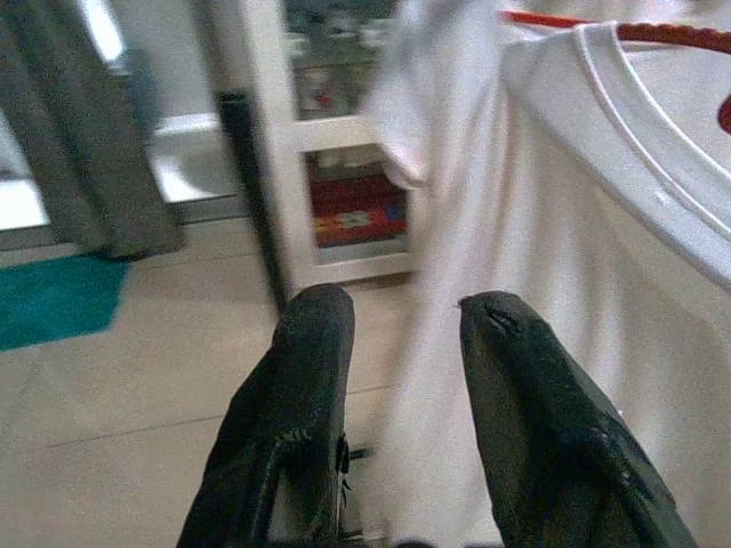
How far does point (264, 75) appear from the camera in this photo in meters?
0.82

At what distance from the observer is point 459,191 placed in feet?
1.64

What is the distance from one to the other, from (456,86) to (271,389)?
44.9cm

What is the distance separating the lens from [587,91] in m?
0.26

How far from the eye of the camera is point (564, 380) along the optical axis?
0.07 meters

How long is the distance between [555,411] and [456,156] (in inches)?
18.09

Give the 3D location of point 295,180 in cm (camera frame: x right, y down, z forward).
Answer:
(-15.6, -18.9, 95.3)

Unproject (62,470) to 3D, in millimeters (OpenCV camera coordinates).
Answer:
(-597, 382, 891)

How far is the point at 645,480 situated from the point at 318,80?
36.31 inches

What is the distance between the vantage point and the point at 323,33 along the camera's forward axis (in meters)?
0.91

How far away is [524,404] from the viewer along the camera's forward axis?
67mm

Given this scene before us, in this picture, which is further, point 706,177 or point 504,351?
point 706,177

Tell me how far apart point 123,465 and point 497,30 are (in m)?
0.96

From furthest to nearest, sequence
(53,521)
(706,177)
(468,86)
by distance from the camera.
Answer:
(53,521)
(468,86)
(706,177)

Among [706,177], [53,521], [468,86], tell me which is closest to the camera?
[706,177]

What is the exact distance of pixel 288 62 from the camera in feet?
2.71

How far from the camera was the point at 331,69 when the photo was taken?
0.88 meters

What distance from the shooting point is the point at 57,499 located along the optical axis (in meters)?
0.85

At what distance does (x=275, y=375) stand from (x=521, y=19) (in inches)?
16.96

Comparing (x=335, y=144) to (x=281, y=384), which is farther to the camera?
(x=335, y=144)

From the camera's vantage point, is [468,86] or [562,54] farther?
[468,86]

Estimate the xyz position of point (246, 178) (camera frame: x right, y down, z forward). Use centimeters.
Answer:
(-10.2, -7.7, 37.7)
